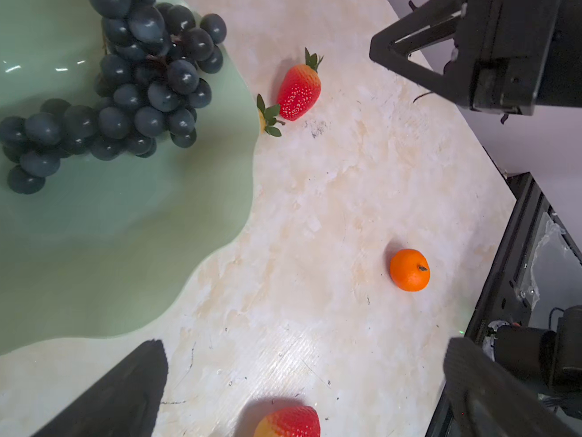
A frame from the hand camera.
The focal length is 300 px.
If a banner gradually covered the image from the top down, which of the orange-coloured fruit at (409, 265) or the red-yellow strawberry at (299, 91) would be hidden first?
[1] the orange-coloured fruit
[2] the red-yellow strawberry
2
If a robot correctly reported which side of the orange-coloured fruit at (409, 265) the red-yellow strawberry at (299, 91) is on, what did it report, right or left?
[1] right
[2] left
2
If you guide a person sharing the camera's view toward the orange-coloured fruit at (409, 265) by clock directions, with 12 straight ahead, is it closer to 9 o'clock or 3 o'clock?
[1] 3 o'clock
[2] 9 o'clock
1
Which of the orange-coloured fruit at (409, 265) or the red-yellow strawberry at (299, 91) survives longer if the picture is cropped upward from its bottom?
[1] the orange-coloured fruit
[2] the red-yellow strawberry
2
